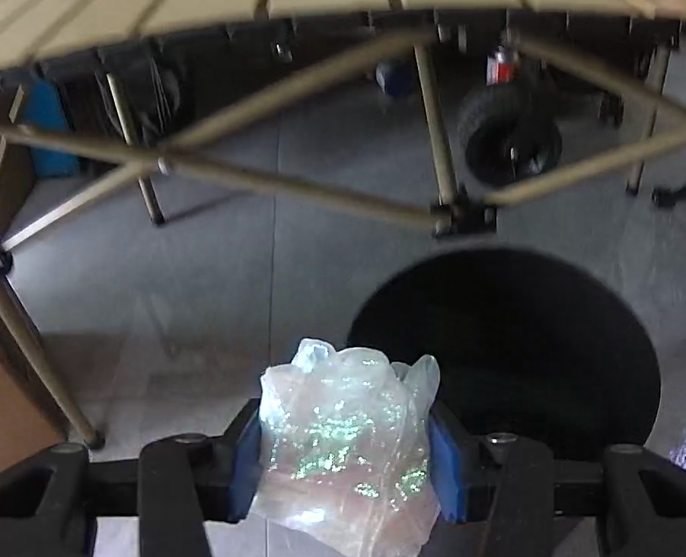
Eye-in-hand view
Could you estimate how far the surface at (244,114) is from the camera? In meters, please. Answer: Depth: 0.348 m.
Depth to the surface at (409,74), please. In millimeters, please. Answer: Around 1172 mm.
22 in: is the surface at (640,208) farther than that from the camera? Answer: yes
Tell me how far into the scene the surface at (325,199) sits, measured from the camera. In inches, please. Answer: About 15.0 in from the camera.
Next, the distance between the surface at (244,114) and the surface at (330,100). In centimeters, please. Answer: The distance is about 88.5 cm.
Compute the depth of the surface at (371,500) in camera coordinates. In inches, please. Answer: Approximately 5.0 in.
